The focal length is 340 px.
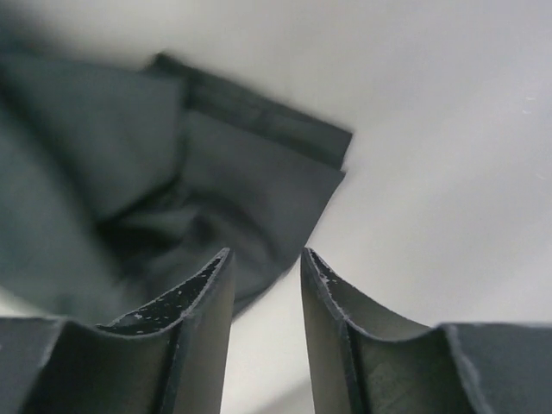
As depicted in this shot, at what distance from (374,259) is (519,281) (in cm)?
12.3

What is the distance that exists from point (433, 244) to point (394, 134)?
92 millimetres

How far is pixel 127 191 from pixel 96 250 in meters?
0.041

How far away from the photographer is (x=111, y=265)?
8.41 inches

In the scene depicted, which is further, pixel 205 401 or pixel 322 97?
pixel 322 97

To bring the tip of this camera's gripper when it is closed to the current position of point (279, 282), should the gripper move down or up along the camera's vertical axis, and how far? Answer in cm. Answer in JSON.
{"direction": "down", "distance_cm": 3.7}

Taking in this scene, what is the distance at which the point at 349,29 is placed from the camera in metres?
0.210

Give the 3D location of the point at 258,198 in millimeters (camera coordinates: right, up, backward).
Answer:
(-12, 8, -240)

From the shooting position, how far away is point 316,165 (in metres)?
0.233

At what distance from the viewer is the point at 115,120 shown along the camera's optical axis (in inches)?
7.35

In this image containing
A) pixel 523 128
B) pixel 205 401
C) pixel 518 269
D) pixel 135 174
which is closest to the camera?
pixel 205 401

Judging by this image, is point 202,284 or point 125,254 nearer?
point 202,284

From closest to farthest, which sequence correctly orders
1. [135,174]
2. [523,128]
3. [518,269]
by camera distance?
[135,174] → [523,128] → [518,269]

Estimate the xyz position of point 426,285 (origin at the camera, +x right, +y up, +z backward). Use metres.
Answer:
(0.121, -0.060, -0.270)

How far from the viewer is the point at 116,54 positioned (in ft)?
0.694

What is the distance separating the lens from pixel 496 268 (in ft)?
0.876

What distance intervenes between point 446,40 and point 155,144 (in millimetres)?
193

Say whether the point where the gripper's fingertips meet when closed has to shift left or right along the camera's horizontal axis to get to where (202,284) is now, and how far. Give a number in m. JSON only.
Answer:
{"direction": "left", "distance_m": 0.018}

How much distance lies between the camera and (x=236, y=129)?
22.2 centimetres

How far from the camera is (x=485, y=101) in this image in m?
0.226

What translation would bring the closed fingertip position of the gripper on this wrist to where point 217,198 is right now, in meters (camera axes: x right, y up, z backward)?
(-0.037, 0.028, -0.087)

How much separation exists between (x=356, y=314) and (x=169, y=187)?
175 millimetres

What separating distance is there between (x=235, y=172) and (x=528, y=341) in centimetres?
20.9

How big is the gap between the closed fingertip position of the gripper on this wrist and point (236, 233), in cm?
10.1

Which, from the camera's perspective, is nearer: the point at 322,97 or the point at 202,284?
the point at 202,284

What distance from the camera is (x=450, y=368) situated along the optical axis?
3.3 cm

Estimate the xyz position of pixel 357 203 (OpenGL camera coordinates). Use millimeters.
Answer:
(60, 5, -247)
